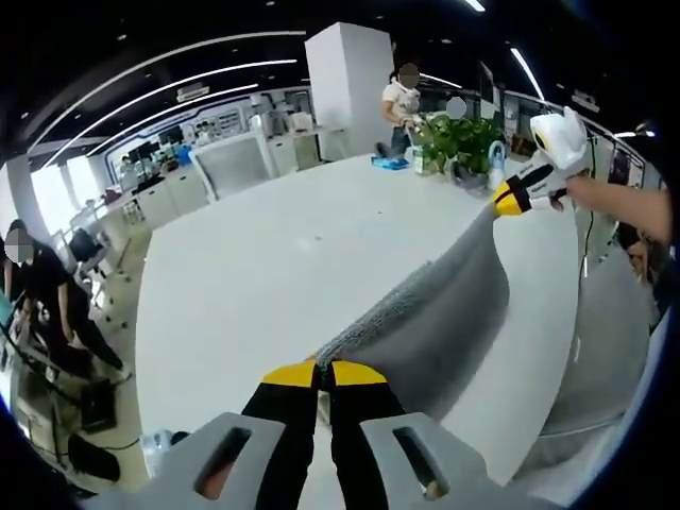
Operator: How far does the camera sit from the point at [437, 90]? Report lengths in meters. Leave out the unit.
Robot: 4.265
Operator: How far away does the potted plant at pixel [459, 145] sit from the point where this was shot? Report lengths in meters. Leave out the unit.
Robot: 0.688
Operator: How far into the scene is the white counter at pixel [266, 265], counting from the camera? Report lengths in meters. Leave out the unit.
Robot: 0.478
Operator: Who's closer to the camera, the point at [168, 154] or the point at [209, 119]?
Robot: point at [168, 154]
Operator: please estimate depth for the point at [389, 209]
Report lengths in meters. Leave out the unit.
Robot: 0.628
